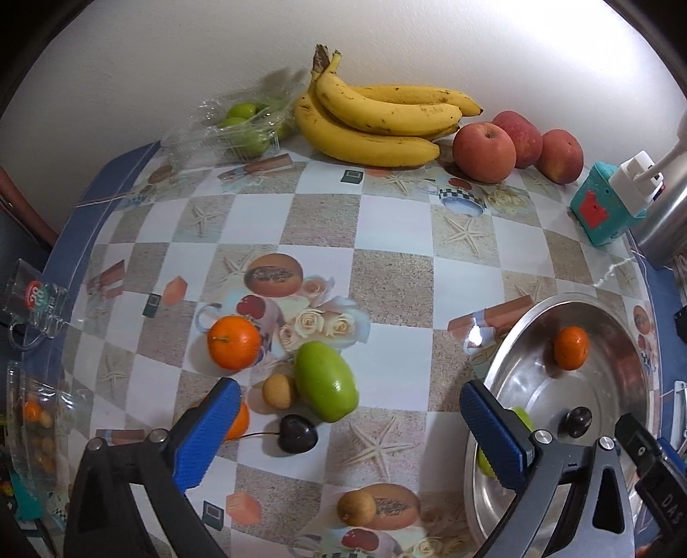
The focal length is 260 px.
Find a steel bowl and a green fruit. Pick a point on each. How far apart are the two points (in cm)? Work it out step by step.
Steel bowl: at (547, 388), depth ≈ 16.3 cm
Green fruit: at (325, 382), depth ≈ 14.8 cm
Offset in the image plane ≈ 17.9 cm
Depth offset = 16.3 − 14.8 = 1.5 cm
Straight-line distance = √(offset in the image plane² + depth offset²) = √(17.9² + 1.5²) = 18.0 cm
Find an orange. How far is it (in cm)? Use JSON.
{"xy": [235, 341], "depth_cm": 16.1}
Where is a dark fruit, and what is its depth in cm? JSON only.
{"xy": [296, 431], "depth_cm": 14.9}
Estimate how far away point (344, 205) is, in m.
0.231
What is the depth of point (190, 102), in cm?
28.7
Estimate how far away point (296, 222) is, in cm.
22.7
